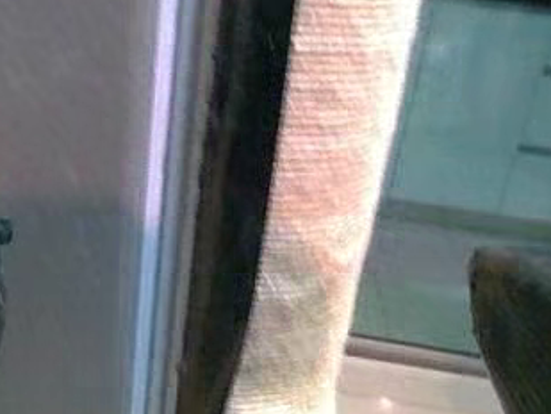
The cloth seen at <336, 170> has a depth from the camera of 12.2 cm.
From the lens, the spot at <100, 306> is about 14.2 cm away.
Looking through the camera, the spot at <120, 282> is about 13.9 cm away.
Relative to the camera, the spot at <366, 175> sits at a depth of 12.7 cm.
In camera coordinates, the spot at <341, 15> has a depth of 11.0 cm.
